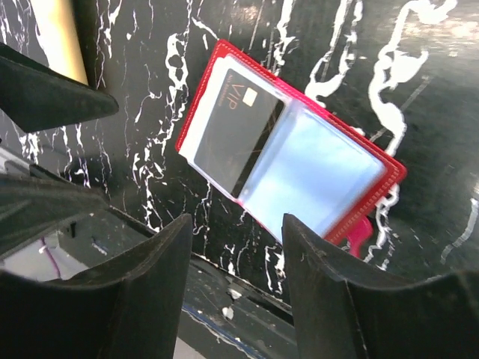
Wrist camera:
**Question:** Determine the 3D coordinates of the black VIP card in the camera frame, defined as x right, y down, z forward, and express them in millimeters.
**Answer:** (5, -51, 211)

